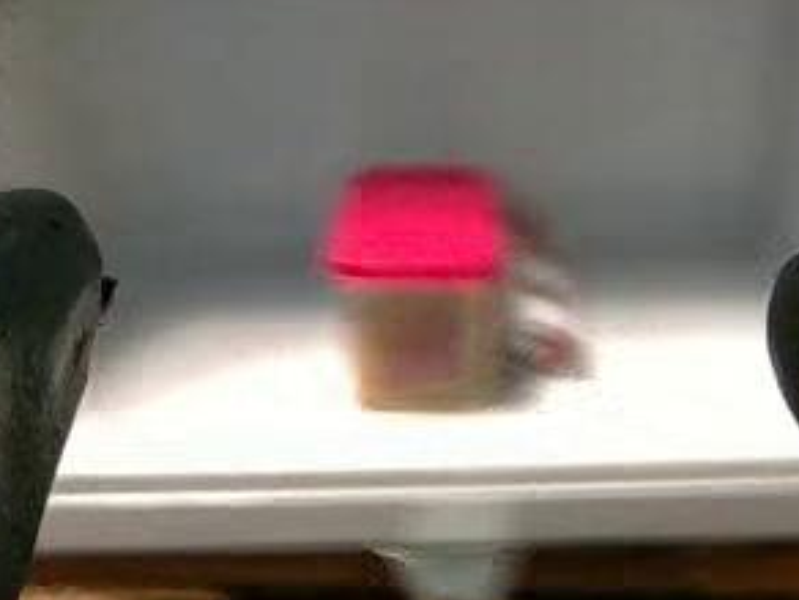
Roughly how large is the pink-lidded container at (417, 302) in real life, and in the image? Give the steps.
Actual size: about 10.2 cm
Endpoints: (417, 168), (417, 406)
Size in the image = 406 - 168 = 238 px
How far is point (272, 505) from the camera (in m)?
0.40
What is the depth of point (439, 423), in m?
0.42
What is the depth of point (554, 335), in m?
0.44
